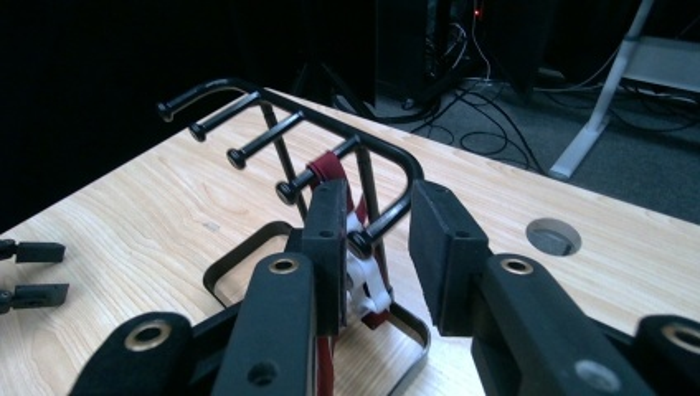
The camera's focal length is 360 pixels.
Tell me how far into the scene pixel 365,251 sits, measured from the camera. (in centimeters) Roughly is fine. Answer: 14 centimeters
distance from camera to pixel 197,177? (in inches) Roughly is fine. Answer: 20 inches
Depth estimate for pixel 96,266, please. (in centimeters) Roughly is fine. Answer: 40 centimeters
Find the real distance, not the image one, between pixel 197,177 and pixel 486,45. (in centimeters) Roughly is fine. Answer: 165 centimeters
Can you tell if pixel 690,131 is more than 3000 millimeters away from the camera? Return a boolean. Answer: false
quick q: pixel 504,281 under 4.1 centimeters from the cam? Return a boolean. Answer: false
